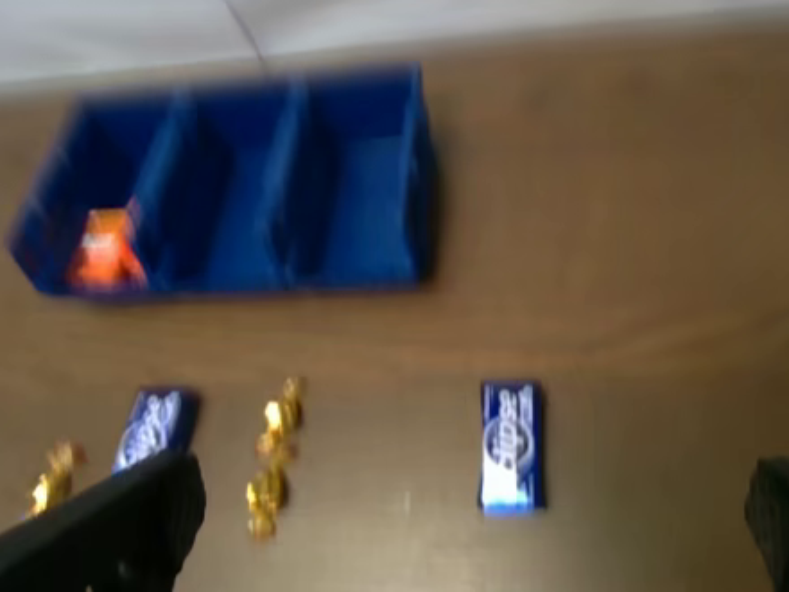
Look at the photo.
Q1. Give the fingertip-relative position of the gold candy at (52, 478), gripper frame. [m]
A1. 0.304 to the left, 0.245 down, 0.212 forward

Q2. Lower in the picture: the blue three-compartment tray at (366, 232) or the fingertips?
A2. the fingertips

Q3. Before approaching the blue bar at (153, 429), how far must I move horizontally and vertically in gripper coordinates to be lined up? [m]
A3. 0.221 to the left, 0.199 down

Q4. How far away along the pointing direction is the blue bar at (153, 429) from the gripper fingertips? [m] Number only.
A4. 0.213

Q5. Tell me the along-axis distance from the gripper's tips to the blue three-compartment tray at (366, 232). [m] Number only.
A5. 0.357

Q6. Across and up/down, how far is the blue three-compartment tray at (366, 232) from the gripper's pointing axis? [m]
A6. 0.099 to the left, 0.120 down

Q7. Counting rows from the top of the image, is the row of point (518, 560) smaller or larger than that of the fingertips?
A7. larger

